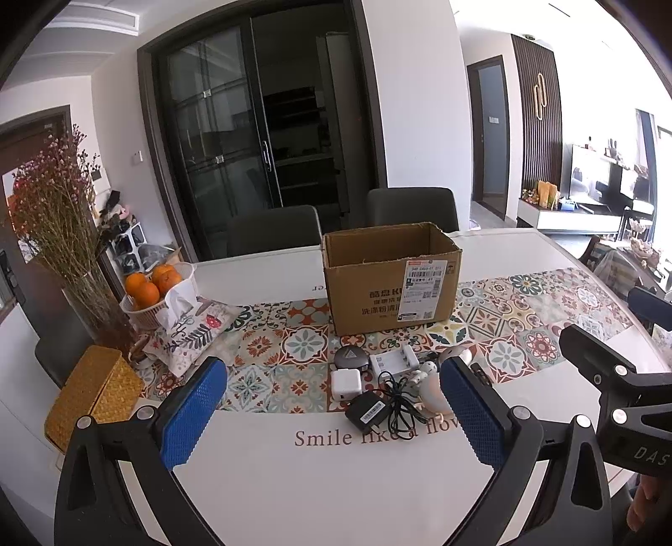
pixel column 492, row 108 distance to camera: 263 cm
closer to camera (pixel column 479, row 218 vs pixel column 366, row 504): pixel column 366, row 504
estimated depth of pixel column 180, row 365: 42 cm
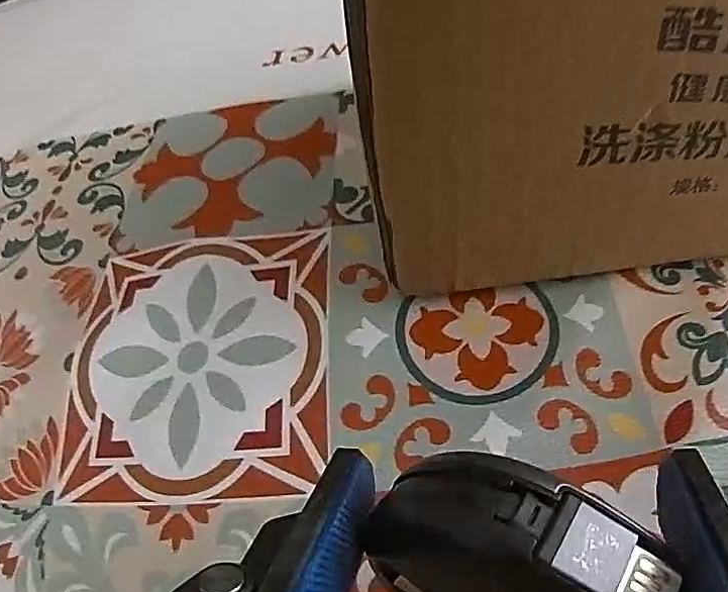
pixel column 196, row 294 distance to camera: 22 cm
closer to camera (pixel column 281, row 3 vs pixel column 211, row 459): pixel column 211, row 459
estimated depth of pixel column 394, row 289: 21 cm
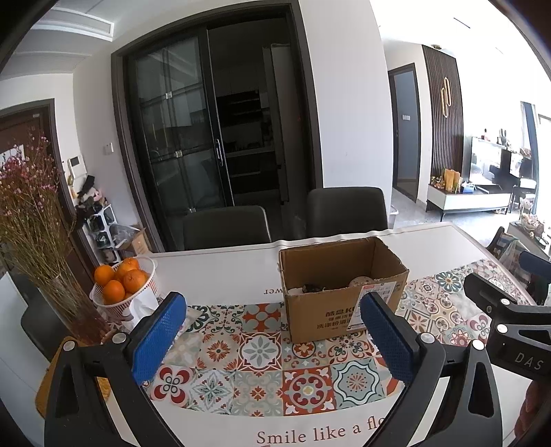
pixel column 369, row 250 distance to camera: 48 cm
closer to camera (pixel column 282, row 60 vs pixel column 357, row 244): pixel column 357, row 244
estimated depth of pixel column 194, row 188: 168 cm
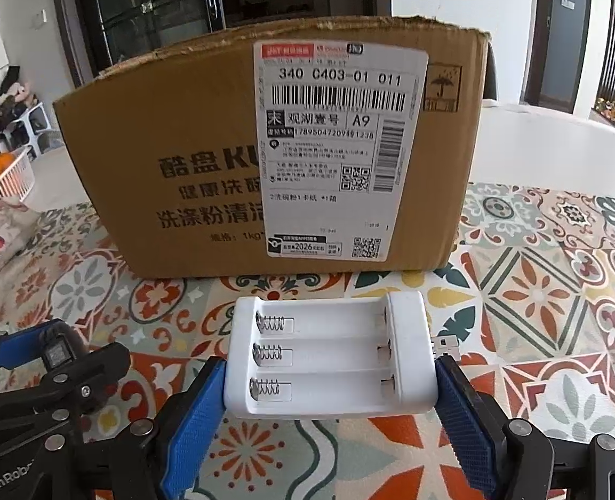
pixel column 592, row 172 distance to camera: 31 cm
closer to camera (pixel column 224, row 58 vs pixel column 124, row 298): pixel column 224, row 58
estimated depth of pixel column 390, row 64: 12 cm
